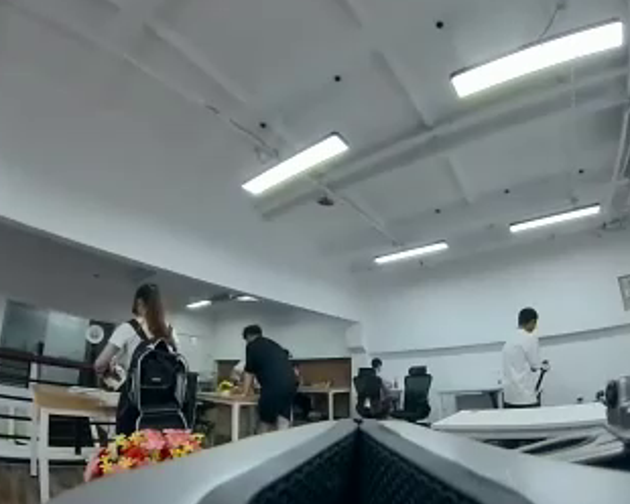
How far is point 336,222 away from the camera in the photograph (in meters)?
4.899

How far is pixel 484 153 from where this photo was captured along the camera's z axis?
318.6 centimetres

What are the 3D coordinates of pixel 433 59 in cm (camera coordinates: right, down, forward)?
(101.4, -174.6, 238.9)

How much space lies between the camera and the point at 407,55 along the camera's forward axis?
241.0 cm

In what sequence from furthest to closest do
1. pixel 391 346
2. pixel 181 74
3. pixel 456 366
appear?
pixel 391 346 → pixel 456 366 → pixel 181 74

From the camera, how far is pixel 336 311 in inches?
217.39

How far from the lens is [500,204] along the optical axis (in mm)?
3856

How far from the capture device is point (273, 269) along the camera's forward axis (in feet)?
15.148

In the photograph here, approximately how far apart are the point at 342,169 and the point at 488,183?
195.2cm

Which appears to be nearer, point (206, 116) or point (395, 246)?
point (206, 116)

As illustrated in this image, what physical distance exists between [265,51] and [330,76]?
0.634 m

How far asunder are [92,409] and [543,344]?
5.409 metres

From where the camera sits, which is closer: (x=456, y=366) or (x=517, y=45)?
(x=517, y=45)

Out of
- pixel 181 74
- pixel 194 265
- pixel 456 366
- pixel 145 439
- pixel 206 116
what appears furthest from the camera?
pixel 456 366

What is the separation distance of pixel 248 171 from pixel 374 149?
5.403 ft

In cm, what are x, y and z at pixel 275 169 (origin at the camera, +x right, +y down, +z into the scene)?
(-35.5, -72.7, 269.0)

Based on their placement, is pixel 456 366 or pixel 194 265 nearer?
pixel 194 265

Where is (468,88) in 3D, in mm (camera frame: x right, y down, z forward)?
(980, -1104, 1752)

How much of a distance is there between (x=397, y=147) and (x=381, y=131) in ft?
0.836

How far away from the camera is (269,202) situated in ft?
14.805

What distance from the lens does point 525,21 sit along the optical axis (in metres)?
1.851

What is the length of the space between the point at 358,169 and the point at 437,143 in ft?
3.324

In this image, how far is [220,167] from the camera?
3941mm
